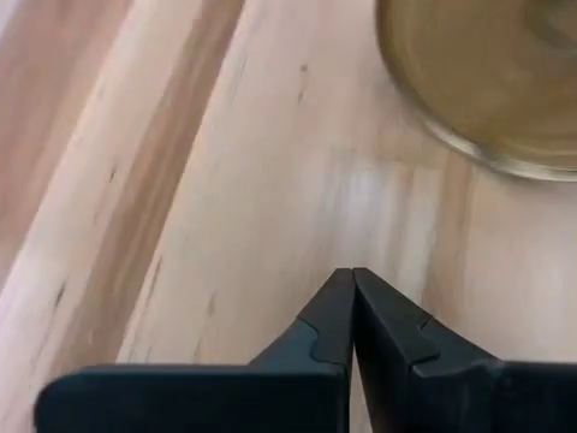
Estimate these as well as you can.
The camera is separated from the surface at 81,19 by 158 millimeters.
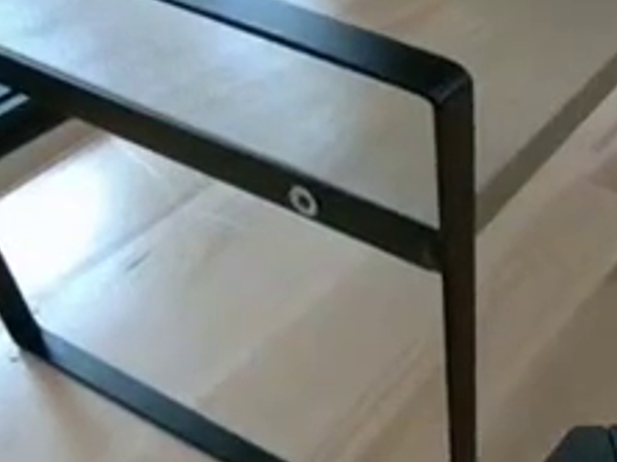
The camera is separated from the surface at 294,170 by 195 millimeters.
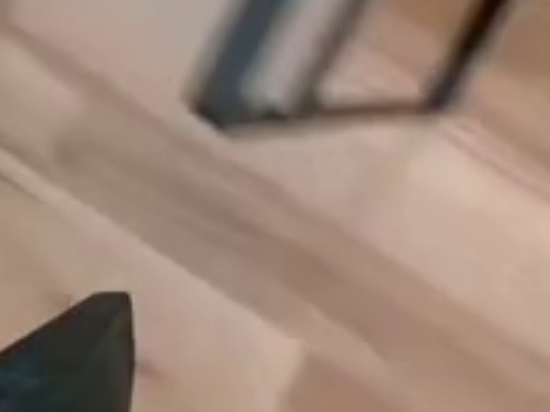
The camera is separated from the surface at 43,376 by 81 millimeters.
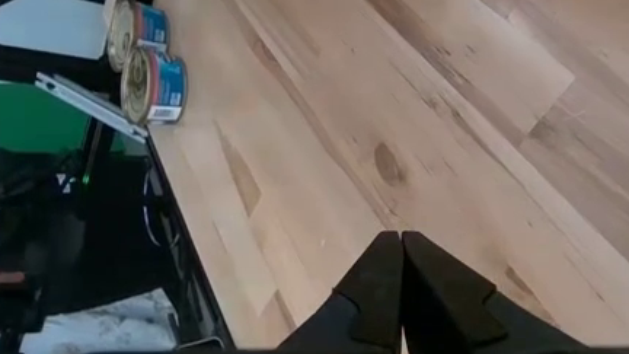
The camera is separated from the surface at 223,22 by 467 millimeters.
